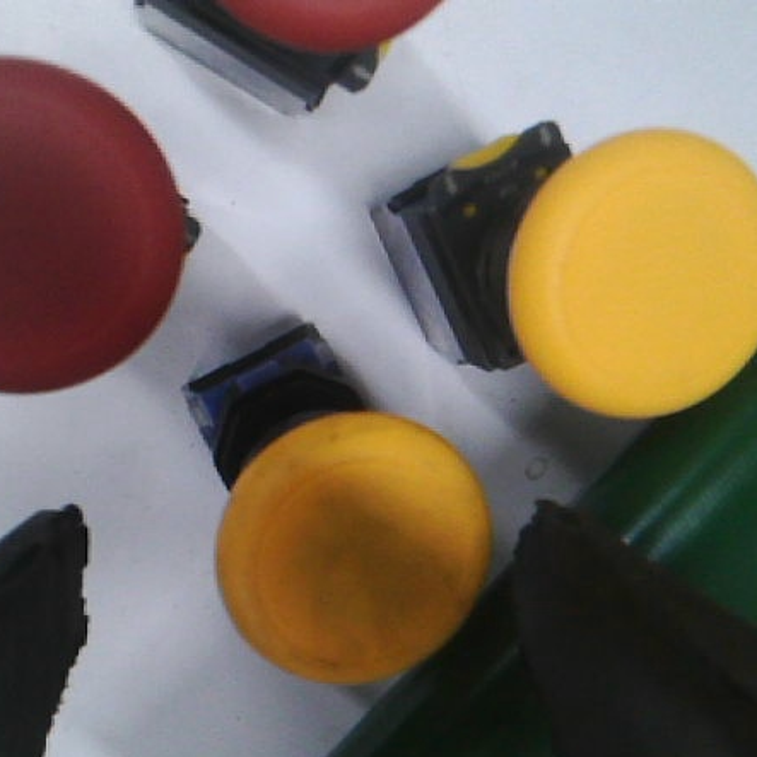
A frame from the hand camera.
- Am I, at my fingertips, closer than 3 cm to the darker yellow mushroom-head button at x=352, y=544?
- Yes.
